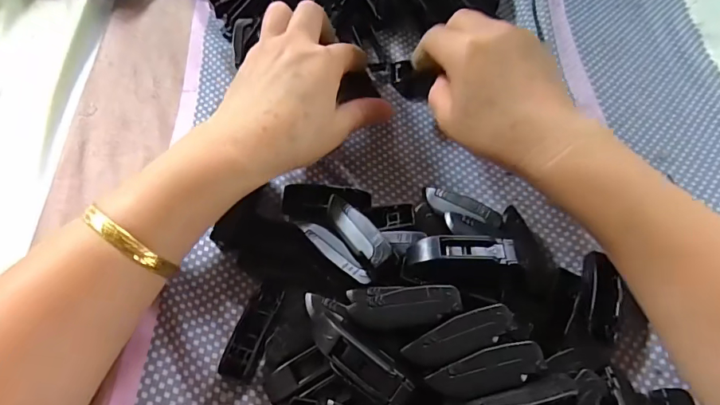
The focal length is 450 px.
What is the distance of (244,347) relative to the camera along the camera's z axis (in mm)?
244

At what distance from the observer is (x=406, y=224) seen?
266 millimetres

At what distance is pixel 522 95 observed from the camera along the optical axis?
0.25 m

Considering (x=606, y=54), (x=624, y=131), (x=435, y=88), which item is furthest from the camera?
(x=606, y=54)

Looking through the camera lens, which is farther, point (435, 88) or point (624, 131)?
point (624, 131)

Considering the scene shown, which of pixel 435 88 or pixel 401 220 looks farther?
pixel 435 88

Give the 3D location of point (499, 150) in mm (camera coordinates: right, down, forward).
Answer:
(78, -29, 254)

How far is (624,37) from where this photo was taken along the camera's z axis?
0.38 meters

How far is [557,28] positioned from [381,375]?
32.1 centimetres

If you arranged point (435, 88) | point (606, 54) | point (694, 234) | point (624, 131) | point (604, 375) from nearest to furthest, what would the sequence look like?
point (694, 234), point (604, 375), point (435, 88), point (624, 131), point (606, 54)

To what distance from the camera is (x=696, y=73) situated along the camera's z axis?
36.1 cm

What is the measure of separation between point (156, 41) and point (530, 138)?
0.29 m

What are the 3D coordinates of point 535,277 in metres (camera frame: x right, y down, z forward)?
(0.100, 0.043, 0.260)

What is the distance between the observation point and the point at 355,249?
24.7cm

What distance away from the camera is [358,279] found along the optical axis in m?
0.24

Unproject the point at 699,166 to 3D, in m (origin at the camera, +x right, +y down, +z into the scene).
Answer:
(0.239, -0.025, 0.320)

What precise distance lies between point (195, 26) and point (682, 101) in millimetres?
386

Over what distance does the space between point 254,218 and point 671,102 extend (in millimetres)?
321

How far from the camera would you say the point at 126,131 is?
1.045 ft

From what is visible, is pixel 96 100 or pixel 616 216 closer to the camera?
pixel 616 216

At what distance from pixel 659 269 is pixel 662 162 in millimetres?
131

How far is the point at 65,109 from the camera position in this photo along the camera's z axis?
12.66 inches

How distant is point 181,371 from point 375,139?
0.623 feet
